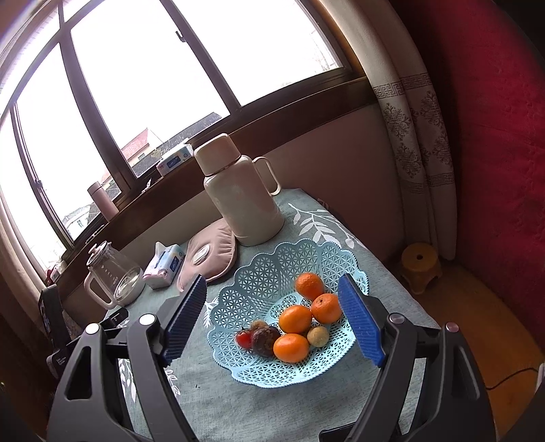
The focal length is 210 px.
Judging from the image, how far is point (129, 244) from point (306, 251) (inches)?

A straight line from point (129, 244) to point (306, 251) would be 27.6 in long.

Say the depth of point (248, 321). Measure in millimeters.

From the viewpoint of this photo, point (248, 321) is 291 mm away.

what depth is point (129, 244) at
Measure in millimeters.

Looking through the camera, point (129, 244) is about 678 mm away.

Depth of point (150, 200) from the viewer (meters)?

The distance from the camera to point (150, 200) is 0.638 m.

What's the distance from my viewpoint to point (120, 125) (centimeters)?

The range from the camera to point (120, 125) is 63.3 cm.

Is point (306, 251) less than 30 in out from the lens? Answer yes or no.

yes

